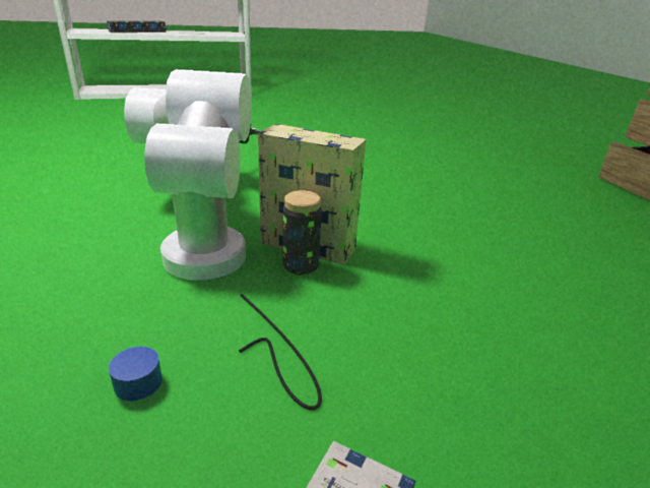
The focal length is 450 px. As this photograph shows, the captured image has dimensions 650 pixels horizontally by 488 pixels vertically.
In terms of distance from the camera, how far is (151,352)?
547 millimetres

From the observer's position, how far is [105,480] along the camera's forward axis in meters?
0.44

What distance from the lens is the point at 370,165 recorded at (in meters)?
1.25

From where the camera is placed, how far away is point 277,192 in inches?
30.78

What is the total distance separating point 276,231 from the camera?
2.693 ft

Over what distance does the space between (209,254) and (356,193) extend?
0.26m

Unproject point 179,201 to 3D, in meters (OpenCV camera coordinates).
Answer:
(-0.225, -0.065, 0.700)

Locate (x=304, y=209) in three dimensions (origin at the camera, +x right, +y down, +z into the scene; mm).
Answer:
(-32, -53, 701)

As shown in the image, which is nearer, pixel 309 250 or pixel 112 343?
pixel 112 343

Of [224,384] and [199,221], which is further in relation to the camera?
[199,221]

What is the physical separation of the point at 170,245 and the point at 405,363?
0.43m

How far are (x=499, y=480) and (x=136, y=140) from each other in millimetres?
812

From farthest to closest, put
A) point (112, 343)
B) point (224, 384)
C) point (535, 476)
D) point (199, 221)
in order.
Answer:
1. point (199, 221)
2. point (112, 343)
3. point (224, 384)
4. point (535, 476)

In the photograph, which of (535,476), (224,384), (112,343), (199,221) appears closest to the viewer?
(535,476)

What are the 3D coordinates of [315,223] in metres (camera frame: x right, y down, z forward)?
(-0.015, -0.033, 0.719)

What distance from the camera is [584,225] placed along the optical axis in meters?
0.99

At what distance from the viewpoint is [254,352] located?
1.976ft

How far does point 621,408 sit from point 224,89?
700 mm

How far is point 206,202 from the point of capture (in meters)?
0.70

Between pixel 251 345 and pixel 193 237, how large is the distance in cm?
21.7

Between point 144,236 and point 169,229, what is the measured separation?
48 millimetres

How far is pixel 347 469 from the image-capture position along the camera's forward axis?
1.425 ft
